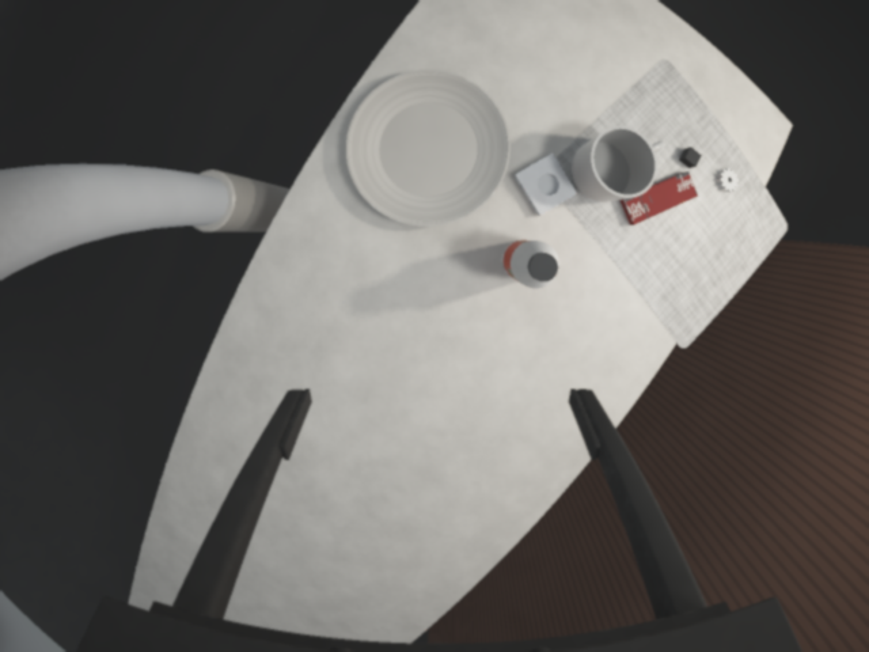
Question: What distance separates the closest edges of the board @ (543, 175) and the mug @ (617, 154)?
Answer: 1.0 cm

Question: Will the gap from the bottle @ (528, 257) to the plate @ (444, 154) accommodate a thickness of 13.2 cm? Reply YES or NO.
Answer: NO

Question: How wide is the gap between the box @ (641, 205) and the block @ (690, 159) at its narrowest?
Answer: 1.1 cm

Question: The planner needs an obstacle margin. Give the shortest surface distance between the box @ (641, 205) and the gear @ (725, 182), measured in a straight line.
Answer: 5.1 cm

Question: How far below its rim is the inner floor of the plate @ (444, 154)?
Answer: 2.2 cm

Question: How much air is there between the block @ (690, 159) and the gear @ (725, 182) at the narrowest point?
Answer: 4.5 cm

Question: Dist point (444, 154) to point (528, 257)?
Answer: 20.0 cm

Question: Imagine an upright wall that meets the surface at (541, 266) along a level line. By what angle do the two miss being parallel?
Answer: 90 degrees

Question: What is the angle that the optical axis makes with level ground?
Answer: 78 degrees

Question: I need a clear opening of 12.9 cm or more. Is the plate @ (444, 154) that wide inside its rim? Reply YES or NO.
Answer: YES

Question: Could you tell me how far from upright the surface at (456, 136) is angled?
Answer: 90 degrees

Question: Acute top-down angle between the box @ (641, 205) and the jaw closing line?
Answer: 25 degrees

